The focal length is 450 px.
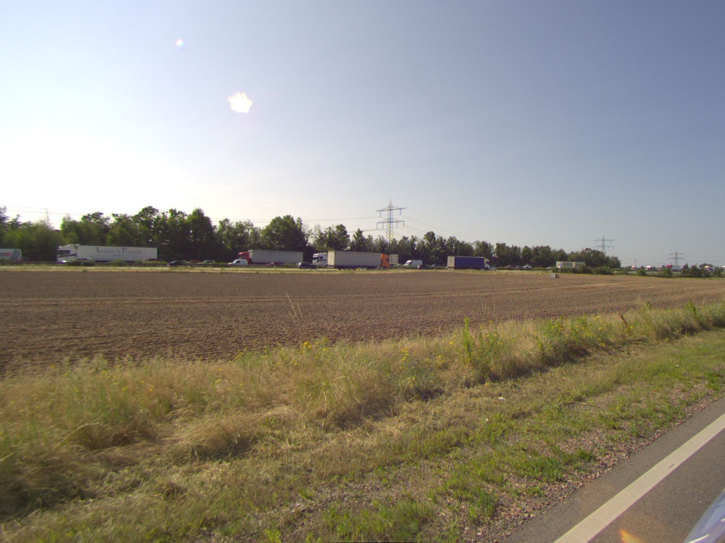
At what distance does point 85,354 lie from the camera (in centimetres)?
876

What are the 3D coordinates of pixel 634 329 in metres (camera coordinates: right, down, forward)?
(6.24, 1.28, 10.09)

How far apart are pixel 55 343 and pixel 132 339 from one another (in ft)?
4.68

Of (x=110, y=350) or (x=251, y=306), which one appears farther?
(x=251, y=306)

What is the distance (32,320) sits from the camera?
1352 centimetres

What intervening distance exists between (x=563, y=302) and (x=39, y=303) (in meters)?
28.6

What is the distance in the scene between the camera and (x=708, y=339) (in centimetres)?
1002

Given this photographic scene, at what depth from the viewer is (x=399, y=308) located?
22306mm

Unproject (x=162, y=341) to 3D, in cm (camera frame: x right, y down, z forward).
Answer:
(-451, 153, 1036)

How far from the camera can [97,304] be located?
20399 mm

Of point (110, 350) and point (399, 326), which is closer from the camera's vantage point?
point (110, 350)

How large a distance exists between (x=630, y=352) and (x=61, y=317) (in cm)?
1562

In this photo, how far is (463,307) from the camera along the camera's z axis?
23.8m

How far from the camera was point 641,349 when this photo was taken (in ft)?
28.6

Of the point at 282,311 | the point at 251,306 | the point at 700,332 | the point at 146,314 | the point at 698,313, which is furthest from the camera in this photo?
the point at 251,306

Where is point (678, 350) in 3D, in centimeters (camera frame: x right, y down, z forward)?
(624, 151, 866)

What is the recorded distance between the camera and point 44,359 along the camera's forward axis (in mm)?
8349

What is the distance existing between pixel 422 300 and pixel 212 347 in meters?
20.5

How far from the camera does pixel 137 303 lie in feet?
70.3

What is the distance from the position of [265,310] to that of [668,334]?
1418 centimetres

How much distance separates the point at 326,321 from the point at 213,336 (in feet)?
15.5

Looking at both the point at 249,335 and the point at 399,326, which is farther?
the point at 399,326

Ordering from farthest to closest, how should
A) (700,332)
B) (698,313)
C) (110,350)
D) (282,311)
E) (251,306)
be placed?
(251,306) > (282,311) > (698,313) > (700,332) > (110,350)
